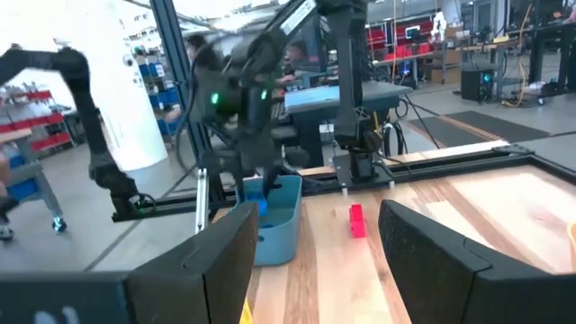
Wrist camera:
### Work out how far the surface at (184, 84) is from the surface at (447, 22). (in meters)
5.155

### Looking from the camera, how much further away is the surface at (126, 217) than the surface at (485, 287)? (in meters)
0.685

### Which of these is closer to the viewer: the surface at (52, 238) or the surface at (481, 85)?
surface at (52, 238)

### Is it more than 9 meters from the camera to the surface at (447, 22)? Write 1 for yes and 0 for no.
0

